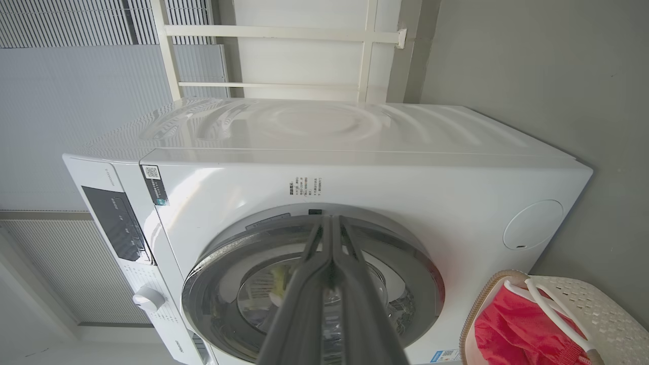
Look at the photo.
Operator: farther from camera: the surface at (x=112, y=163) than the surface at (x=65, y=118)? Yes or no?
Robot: no
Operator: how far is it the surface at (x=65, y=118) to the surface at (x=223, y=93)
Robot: Roughly 754 mm.
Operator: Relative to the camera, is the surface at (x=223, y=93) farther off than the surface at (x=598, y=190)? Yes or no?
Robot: yes
